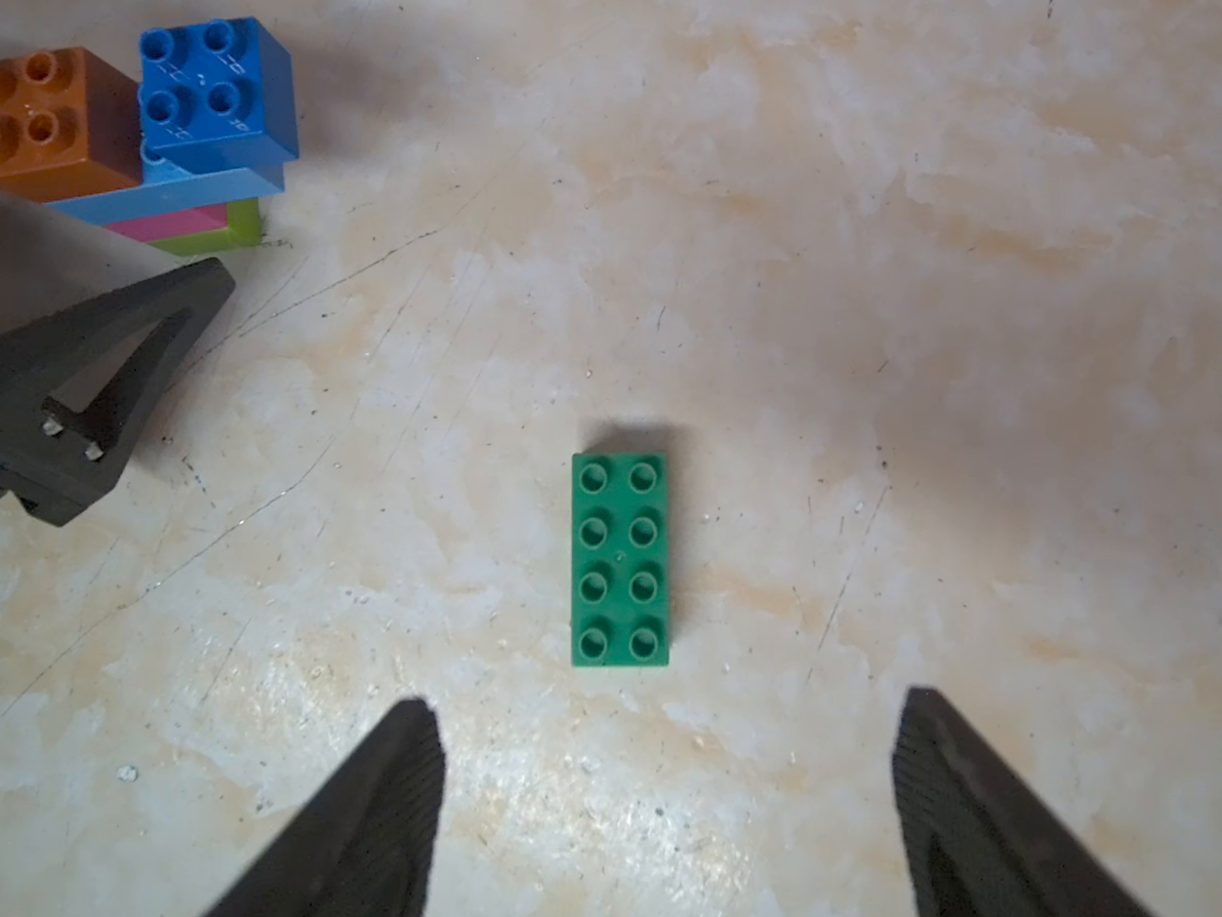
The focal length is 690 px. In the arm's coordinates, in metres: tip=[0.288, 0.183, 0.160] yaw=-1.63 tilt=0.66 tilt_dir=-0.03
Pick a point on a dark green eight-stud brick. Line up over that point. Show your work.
Dark green eight-stud brick: pixel (618, 561)
Where the gripper would land: (670, 610)
Error right in the image: about -0.017 m
Error up in the image: about 0.015 m
Image right, in the arm's axes = (cos(yaw), sin(yaw)) = (cos(-1.63), sin(-1.63)) = (-0.059, -0.998)
Image up, in the arm's axes = (-sin(yaw), cos(yaw)) = (0.998, -0.059)
Move = error right * image right + error up * image up = -0.017 * (-0.059, -0.998) + 0.015 * (0.998, -0.059) = (0.016, 0.016) m
Target = tip + move = (0.288, 0.183) + (0.016, 0.016) = (0.304, 0.199) m
Distance to move = sqrt(0.016^2 + 0.016^2) = 0.023 m
Lined up already (within 0.02 m)? 0.023 >= 0.02, so no
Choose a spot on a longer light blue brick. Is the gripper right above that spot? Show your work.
Longer light blue brick: pixel (168, 190)
Where the gripper would land: (670, 610)
Error right in the image: about -0.150 m
Error up in the image: about 0.117 m
Image right, in the arm's axes = (cos(yaw), sin(yaw)) = (cos(-1.63), sin(-1.63)) = (-0.059, -0.998)
Image up, in the arm's axes = (-sin(yaw), cos(yaw)) = (0.998, -0.059)
Move = error right * image right + error up * image up = -0.150 * (-0.059, -0.998) + 0.117 * (0.998, -0.059) = (0.126, 0.143) m
Target = tip + move = (0.288, 0.183) + (0.126, 0.143) = (0.414, 0.326) m
Distance to move = sqrt(0.126^2 + 0.143^2) = 0.191 m
Lined up (within 0.02 m)? 0.191 >= 0.02, so no
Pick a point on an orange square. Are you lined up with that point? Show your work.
Orange square: pixel (37, 124)
Where the gripper would land: (670, 610)
Error right in the image: about -0.172 m
Error up in the image: about 0.126 m
Image right, in the arm's axes = (cos(yaw), sin(yaw)) = (cos(-1.63), sin(-1.63)) = (-0.059, -0.998)
Image up, in the arm's axes = (-sin(yaw), cos(yaw)) = (0.998, -0.059)
Move = error right * image right + error up * image up = -0.172 * (-0.059, -0.998) + 0.126 * (0.998, -0.059) = (0.136, 0.164) m
Target = tip + move = (0.288, 0.183) + (0.136, 0.164) = (0.424, 0.347) m
Distance to move = sqrt(0.136^2 + 0.164^2) = 0.213 m
Lined up (within 0.02 m)? 0.213 >= 0.02, so no
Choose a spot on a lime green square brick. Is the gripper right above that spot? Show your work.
Lime green square brick: pixel (237, 229)
Where the gripper would land: (670, 610)
Error right in the image: about -0.154 m
Error up in the image: about 0.122 m
Image right, in the arm's axes = (cos(yaw), sin(yaw)) = (cos(-1.63), sin(-1.63)) = (-0.059, -0.998)
Image up, in the arm's axes = (-sin(yaw), cos(yaw)) = (0.998, -0.059)
Move = error right * image right + error up * image up = -0.154 * (-0.059, -0.998) + 0.122 * (0.998, -0.059) = (0.131, 0.146) m
Target = tip + move = (0.288, 0.183) + (0.131, 0.146) = (0.419, 0.329) m
Distance to move = sqrt(0.131^2 + 0.146^2) = 0.196 m
Lined up (within 0.02 m)? 0.196 >= 0.02, so no
